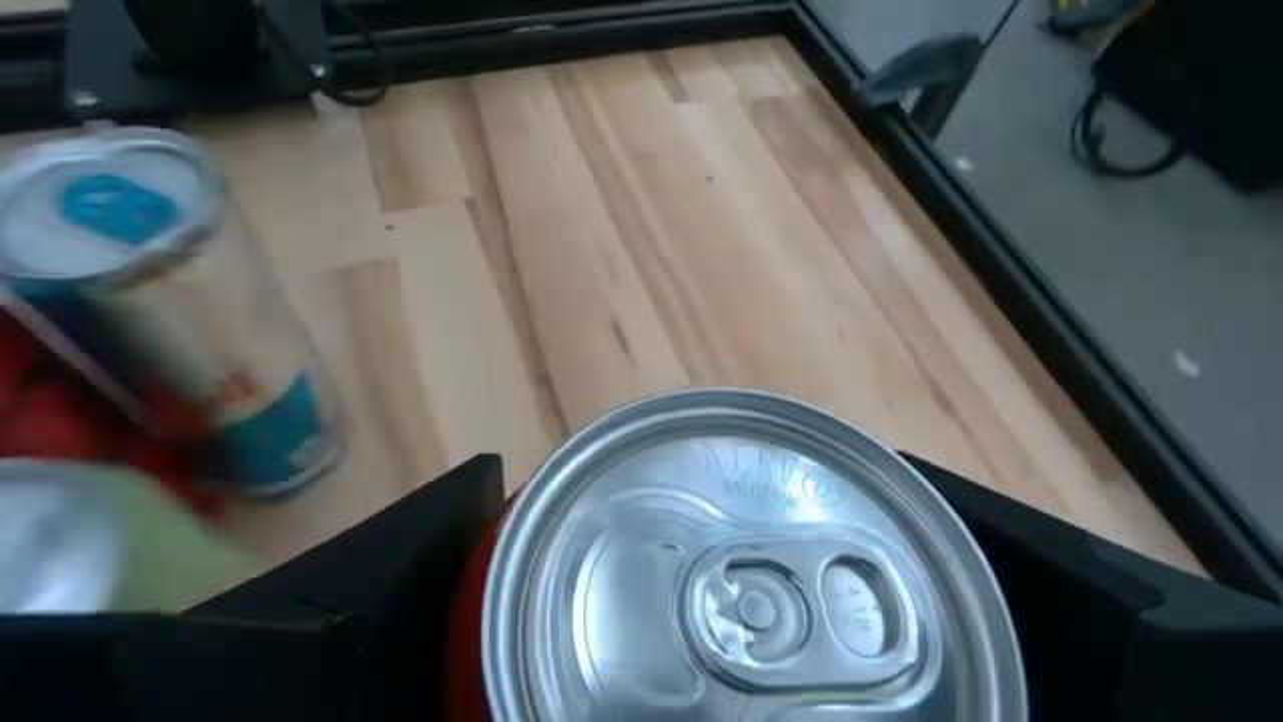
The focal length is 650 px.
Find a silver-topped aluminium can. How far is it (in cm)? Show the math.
Pixel: (742, 578)
Edge pixels: (494, 555), (981, 555)
Span in the image = 981 - 494 = 487 px
Physical span: about 5.5 cm
Distance = focal length * physical span / span in the image = 650 * 5.5 / 487 = 7.3 cm
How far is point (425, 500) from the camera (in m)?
0.085
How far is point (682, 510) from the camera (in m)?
0.076
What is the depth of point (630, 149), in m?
0.379
